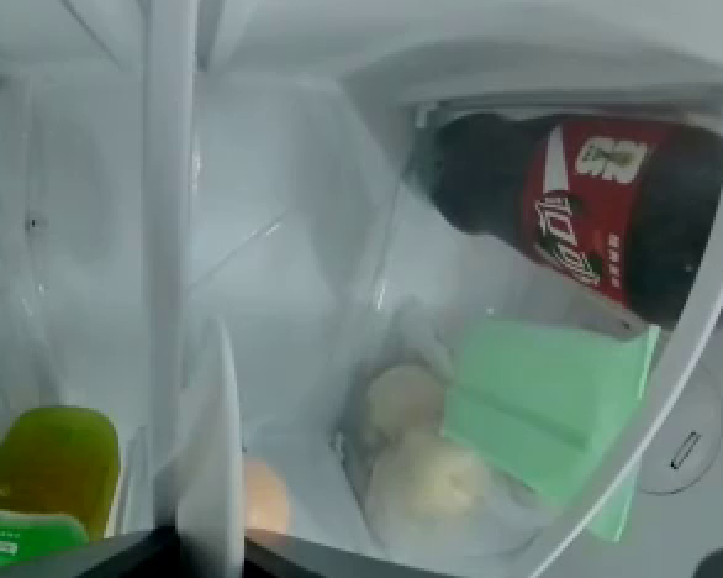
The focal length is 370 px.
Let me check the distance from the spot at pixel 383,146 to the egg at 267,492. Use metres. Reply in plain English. The Euclidean distance from the spot at pixel 383,146 to the egg at 267,492 measures 0.315 m.
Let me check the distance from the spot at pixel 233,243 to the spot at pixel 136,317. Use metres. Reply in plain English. The Euclidean distance from the spot at pixel 233,243 to the spot at pixel 136,317 measures 0.122 m.
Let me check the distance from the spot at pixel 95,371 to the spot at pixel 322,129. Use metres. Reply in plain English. The Euclidean distance from the spot at pixel 95,371 to the spot at pixel 322,129 measures 0.330 m.
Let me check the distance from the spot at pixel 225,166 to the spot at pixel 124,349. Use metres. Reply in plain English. The Euclidean distance from the spot at pixel 225,166 to the spot at pixel 124,349 measures 0.209 m.
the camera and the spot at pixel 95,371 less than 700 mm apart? yes
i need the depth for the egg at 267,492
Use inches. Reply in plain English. The estimated depth of the egg at 267,492 from the camera is 4.6 in.
